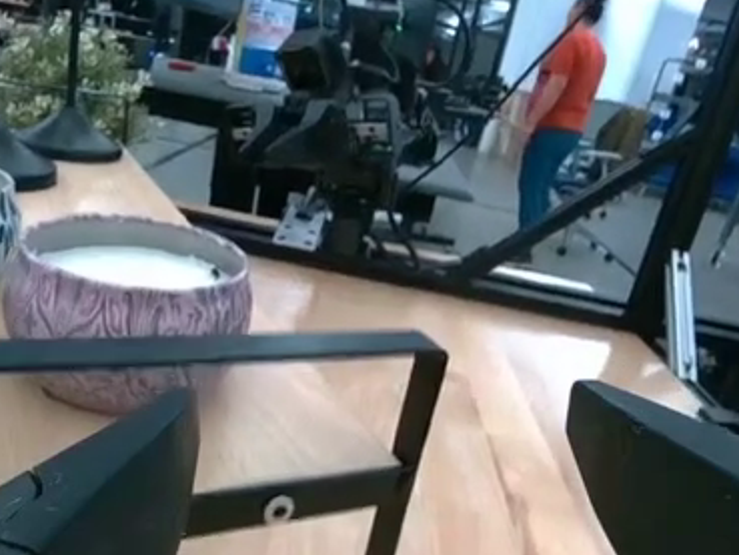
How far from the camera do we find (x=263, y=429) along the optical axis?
163mm

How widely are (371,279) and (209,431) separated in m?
0.619

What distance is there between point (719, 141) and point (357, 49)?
41.2 cm

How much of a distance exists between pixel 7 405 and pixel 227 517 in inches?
2.33

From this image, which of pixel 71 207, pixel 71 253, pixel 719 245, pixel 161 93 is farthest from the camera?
pixel 719 245

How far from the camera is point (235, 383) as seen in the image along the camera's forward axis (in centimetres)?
18.0

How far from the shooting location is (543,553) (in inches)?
14.73

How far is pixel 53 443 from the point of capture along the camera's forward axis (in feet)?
0.451

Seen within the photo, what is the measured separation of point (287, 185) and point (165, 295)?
1008mm

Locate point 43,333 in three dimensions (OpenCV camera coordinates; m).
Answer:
(-0.073, 0.012, 0.139)

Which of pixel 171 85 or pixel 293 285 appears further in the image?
pixel 171 85

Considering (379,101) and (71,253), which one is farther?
(379,101)

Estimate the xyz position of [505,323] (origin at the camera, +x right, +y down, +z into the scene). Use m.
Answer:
(0.149, 0.051, 0.732)

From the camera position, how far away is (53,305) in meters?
0.138

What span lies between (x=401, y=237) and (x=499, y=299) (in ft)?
0.457

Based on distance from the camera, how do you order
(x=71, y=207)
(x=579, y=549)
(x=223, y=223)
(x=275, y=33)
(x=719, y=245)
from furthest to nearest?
(x=719, y=245) > (x=275, y=33) > (x=223, y=223) > (x=579, y=549) > (x=71, y=207)

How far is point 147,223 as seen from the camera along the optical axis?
19.0cm

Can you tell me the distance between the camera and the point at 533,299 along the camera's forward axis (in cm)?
79.6

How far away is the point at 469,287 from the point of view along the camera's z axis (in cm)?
79.2

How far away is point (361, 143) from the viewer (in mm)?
601

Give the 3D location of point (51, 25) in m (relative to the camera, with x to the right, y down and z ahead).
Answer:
(-0.326, -0.258, 0.641)

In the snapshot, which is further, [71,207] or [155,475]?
[71,207]

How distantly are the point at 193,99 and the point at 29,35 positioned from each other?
0.448 meters
